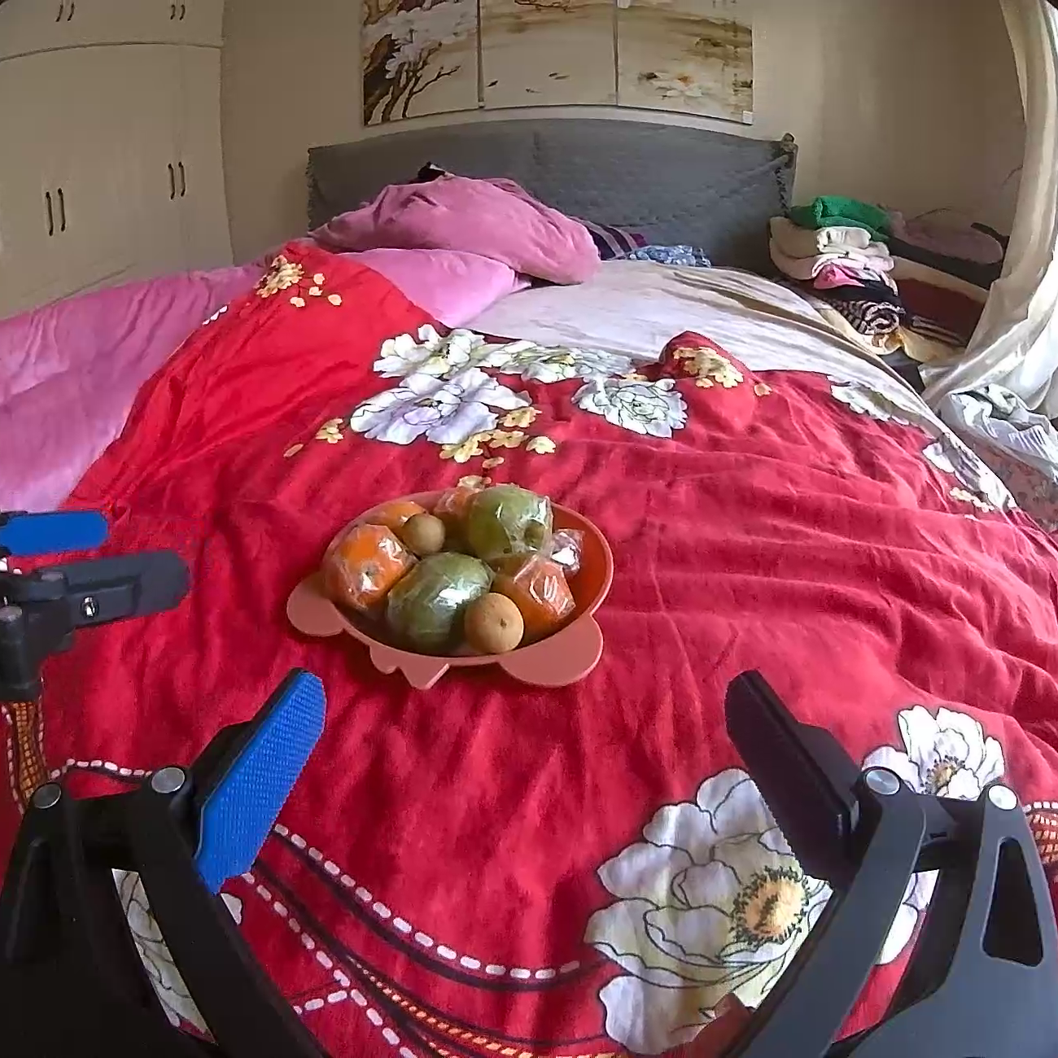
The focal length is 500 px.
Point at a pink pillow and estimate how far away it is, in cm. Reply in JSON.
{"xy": [491, 218], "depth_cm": 85.5}
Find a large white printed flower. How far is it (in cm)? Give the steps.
Pixel: (446, 409)
Opposite edges: (351, 414), (528, 400)
Span in the image = √((528 − 351)² + (414 − 400)²) = 178 px
True span ≈ 16.1 cm
Depth = focal length × true span ÷ span in the image = 500 × 16.1 ÷ 178 = 45.2 cm
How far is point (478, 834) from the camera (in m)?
0.160
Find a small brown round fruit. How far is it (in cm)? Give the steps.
Pixel: (496, 630)
Opposite edges: (494, 593), (494, 653)
Span in the image = 653 − 593 = 60 px
True span ≈ 2.6 cm
Depth = focal length × true span ÷ span in the image = 500 × 2.6 ÷ 60 = 21.7 cm
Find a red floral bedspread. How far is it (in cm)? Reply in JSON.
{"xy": [491, 865], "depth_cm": 15.0}
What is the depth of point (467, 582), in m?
0.229
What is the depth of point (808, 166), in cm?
137.9
